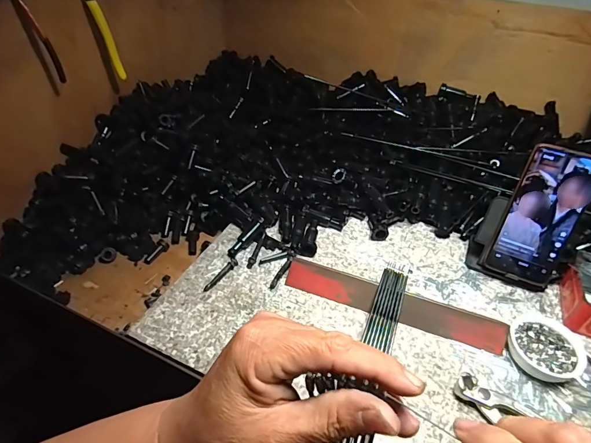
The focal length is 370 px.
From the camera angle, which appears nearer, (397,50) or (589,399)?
(589,399)

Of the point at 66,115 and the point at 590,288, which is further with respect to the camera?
the point at 66,115

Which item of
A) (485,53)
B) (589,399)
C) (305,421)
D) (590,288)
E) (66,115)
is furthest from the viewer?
(485,53)

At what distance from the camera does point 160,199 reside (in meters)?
0.58

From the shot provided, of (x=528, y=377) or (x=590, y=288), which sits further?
(x=590, y=288)

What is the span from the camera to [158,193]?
1.902 feet

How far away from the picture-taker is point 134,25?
1.988 ft

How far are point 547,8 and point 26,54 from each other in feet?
2.44

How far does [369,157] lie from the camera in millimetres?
635

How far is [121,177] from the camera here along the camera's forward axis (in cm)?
56.7

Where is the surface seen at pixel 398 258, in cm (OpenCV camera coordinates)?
(14.7, 5.3, 52.0)

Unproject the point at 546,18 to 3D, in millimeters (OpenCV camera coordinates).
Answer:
(392, -317, 564)

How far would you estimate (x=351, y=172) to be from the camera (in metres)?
0.60

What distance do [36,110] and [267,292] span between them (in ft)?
1.31

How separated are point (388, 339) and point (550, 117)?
0.51 meters

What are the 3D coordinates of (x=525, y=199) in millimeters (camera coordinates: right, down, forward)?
(289, -27, 454)

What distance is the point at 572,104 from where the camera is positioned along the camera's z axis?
0.61 m

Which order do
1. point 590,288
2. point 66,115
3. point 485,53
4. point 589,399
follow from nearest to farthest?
point 589,399 < point 590,288 < point 66,115 < point 485,53

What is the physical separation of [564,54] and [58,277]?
2.727 feet

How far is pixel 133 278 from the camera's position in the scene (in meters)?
0.51

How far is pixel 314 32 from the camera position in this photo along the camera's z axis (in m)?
0.77

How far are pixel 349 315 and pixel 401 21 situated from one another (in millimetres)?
539

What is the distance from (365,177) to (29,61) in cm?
48.3
